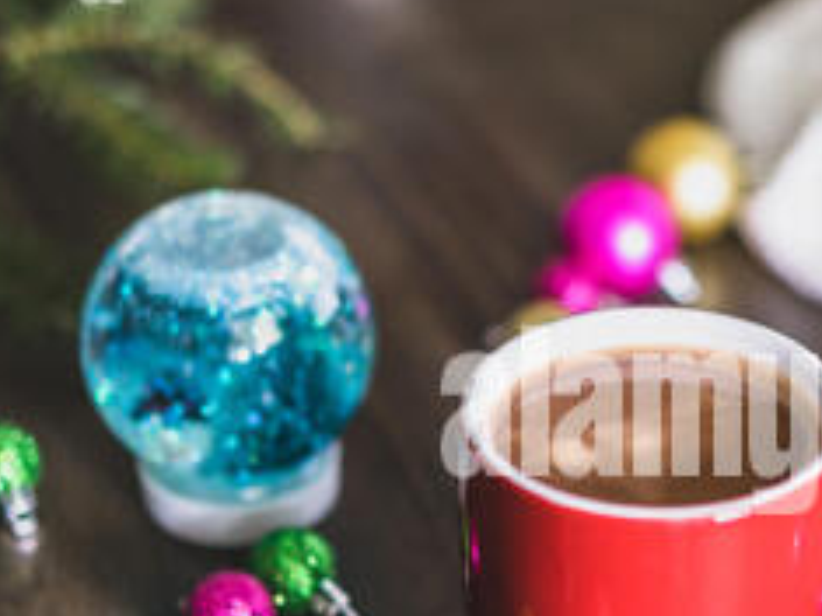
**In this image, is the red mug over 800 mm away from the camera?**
No.

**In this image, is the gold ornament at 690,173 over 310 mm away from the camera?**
Yes.

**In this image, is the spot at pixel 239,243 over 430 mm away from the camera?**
Yes.

